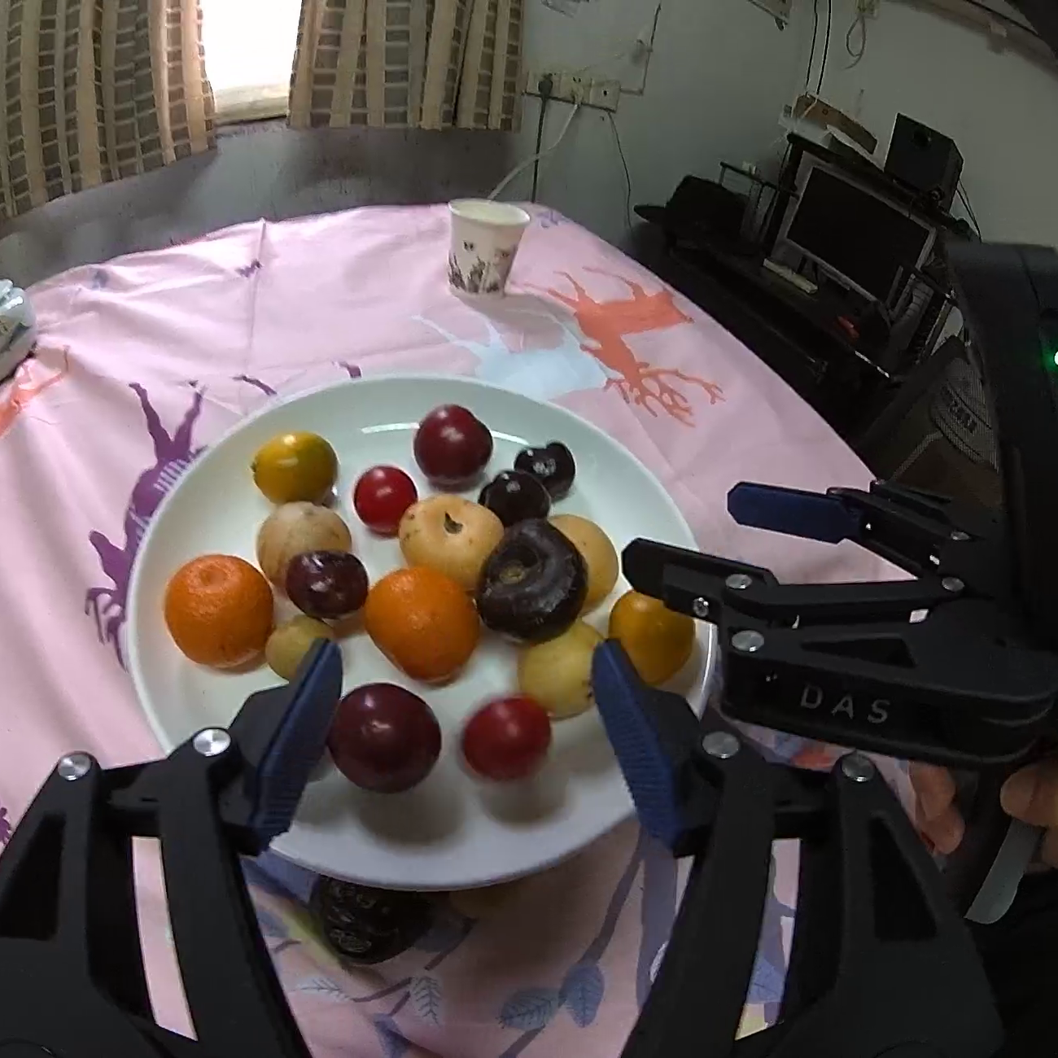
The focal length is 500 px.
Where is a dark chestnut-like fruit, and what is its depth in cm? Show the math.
Position in the image: (530, 596)
Endpoints: (512, 638), (556, 528)
Size in the image = √((556 − 512)² + (638 − 528)²) = 118 px
Physical size ≈ 4.4 cm
Distance = focal length × physical size / size in the image = 500 × 4.4 / 118 = 18.6 cm
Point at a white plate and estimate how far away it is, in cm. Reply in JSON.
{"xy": [453, 832], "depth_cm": 15.3}
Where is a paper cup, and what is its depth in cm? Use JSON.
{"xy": [485, 229], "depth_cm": 36.5}
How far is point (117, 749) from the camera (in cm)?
15.6
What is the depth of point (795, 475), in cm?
29.8
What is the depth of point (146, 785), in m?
0.066
